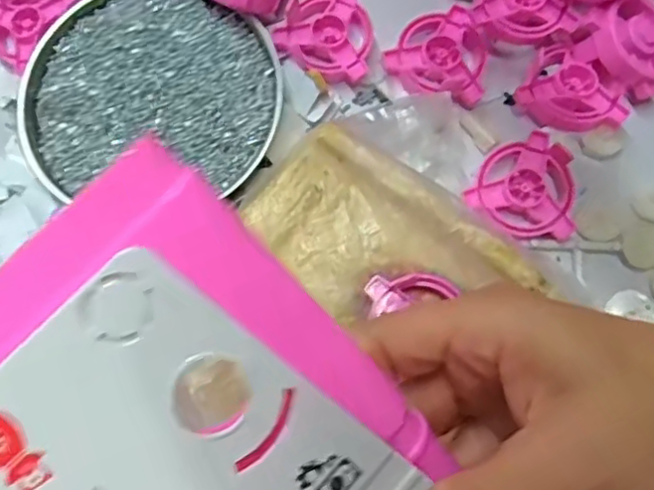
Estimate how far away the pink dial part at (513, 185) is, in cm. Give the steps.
Opposite edges: (462, 194), (577, 193)
Actual size ≈ 5.8 cm
Size in the image = √((577 − 462)² + (194 − 193)²) = 115 px
Focal length ≈ 650 px
Distance from the camera = focal length × actual size ÷ size in the image = 650 × 5.8 ÷ 115 = 32.8 cm
